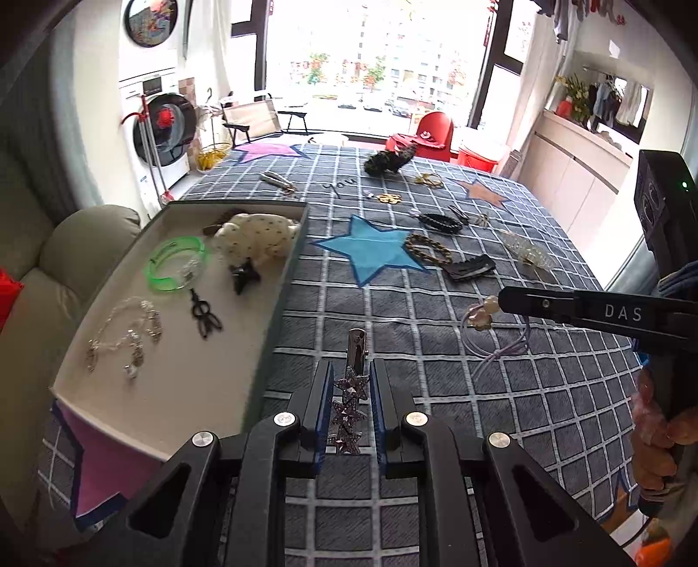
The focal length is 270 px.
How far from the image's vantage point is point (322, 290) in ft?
0.864

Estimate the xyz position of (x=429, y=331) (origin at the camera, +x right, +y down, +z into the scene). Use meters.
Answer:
(0.072, 0.031, 0.241)

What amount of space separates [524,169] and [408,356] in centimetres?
233.2

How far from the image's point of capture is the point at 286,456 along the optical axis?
6.6cm

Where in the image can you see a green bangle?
(176, 263)

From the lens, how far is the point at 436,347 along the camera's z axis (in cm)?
23.0

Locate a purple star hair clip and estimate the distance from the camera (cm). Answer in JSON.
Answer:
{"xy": [349, 405], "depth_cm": 12.1}

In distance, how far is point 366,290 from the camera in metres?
0.267

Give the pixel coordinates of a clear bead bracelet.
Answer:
(121,331)

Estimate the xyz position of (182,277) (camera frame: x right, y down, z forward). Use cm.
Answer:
(-17.4, -2.1, 23.8)

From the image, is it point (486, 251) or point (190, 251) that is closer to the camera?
point (190, 251)

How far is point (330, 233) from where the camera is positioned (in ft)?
1.074

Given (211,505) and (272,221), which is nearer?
(211,505)

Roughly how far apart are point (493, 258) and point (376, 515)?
0.333 meters

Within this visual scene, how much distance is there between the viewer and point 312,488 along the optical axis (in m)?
0.145

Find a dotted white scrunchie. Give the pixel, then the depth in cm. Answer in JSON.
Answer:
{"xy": [258, 236], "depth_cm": 24.7}

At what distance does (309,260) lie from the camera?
29.1 centimetres

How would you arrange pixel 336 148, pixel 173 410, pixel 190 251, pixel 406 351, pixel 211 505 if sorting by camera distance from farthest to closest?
pixel 336 148, pixel 190 251, pixel 406 351, pixel 173 410, pixel 211 505

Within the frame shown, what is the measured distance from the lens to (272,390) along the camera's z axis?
19.1 cm

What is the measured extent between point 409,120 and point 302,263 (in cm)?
214.0

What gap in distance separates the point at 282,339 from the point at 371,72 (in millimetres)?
2211
